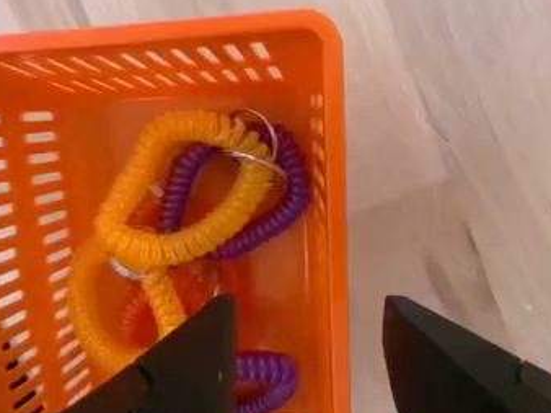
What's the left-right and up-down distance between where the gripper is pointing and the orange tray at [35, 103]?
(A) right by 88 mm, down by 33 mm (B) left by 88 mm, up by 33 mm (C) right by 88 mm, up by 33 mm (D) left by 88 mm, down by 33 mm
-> B
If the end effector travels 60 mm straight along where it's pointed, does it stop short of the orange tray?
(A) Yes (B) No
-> A
